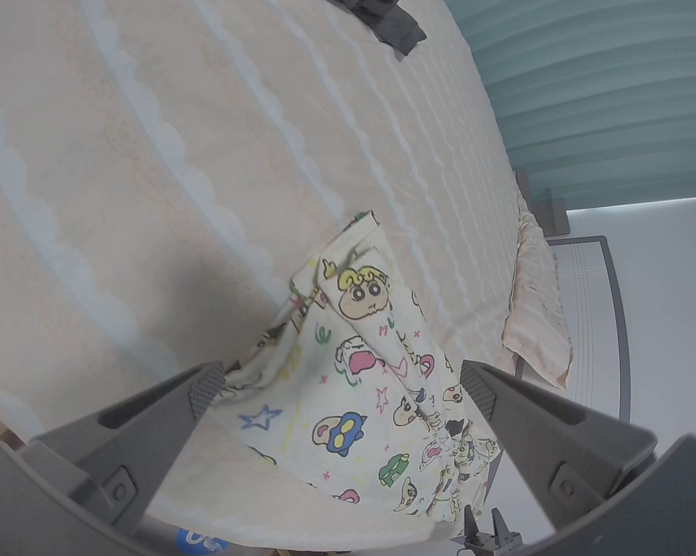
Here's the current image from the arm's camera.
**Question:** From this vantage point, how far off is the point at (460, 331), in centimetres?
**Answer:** About 38.5 centimetres.

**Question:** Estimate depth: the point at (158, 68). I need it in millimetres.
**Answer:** About 90 millimetres.

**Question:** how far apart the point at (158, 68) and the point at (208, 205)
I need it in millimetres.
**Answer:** About 92 millimetres.

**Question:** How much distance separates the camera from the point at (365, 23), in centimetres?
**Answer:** About 22.4 centimetres.

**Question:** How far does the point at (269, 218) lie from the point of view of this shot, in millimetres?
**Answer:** About 153 millimetres.

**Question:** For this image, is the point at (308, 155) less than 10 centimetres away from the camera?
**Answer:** No.

